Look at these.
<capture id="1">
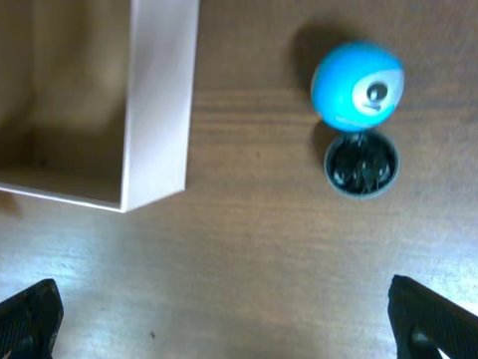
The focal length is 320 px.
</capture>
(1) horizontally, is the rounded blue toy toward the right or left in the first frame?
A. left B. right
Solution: B
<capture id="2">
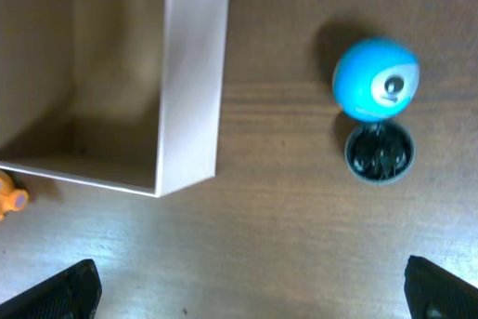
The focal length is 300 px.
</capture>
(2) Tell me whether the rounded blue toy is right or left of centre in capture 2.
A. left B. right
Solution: B
